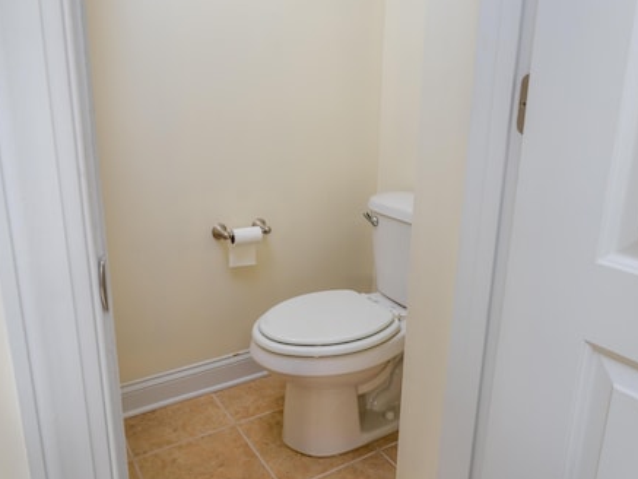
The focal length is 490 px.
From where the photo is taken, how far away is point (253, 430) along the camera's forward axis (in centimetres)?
176

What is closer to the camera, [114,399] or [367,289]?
[114,399]

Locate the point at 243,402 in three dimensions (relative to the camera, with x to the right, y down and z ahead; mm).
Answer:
(-296, 621, 1911)

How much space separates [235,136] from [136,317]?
0.73 meters

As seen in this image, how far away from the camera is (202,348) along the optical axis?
1.90 m

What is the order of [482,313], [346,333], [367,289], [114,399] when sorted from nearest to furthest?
[114,399]
[482,313]
[346,333]
[367,289]

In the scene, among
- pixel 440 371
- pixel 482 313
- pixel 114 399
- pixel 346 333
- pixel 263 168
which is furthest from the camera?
pixel 263 168

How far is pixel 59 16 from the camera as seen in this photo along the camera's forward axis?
44 cm

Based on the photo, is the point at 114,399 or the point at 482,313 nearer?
the point at 114,399

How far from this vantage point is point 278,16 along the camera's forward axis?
1720mm

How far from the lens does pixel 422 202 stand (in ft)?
3.61

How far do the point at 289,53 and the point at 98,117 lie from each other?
725mm

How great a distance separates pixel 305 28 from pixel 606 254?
4.65 ft

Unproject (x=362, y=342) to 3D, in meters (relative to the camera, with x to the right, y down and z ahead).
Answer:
(0.13, 0.31, 1.51)

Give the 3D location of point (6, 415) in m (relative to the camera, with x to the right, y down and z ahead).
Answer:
(-0.35, 0.19, 0.53)

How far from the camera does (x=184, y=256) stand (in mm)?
1758

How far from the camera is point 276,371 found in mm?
1497

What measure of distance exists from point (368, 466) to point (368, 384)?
0.82 feet

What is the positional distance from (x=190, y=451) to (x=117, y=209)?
0.84m

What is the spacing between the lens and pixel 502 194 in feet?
2.87

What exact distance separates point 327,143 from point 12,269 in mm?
1572

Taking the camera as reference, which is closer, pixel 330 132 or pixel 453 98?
pixel 453 98

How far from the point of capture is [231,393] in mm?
1962
